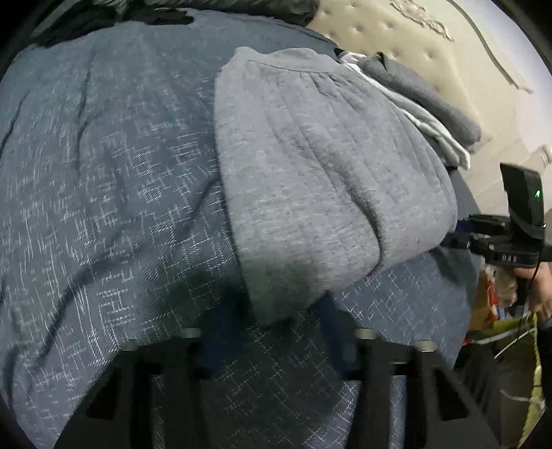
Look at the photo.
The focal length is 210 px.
What's the distance between the point at (404, 100) and the point at (423, 121), in m? 0.058
What's the distance between the point at (331, 345) and the point at (146, 272), in m? 0.099
What's the distance between the point at (439, 338) and the point at (418, 125), in m? 0.366
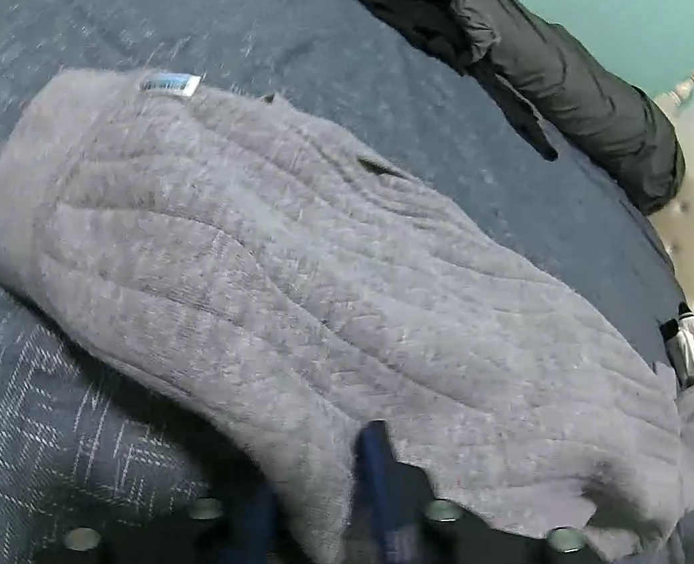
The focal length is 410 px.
What's the distance between the point at (110, 349) and the point at (258, 268), in m? 0.048
What's the distance between the point at (441, 408) and the point at (663, 287), in m? 0.948
What's the distance between the point at (287, 465) and the point at (49, 396), in m? 0.084
